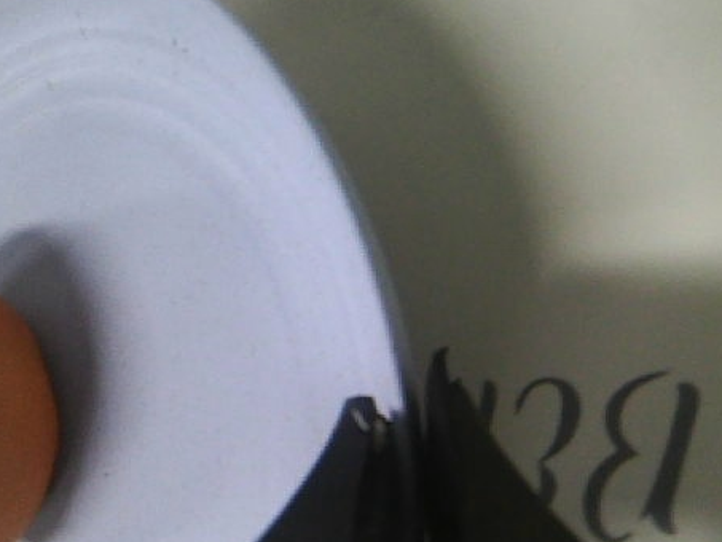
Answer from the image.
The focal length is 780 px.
**Question:** Compute the depth of the surface at (533, 502) in camera coordinates.
**Answer:** 0.08m

**Question:** Does the surface at (431, 314) appear deeper in the image than the surface at (721, 166)?
**Answer:** yes

**Question:** Check if the surface at (75, 90) is closer to camera than the surface at (192, 42).
**Answer:** no

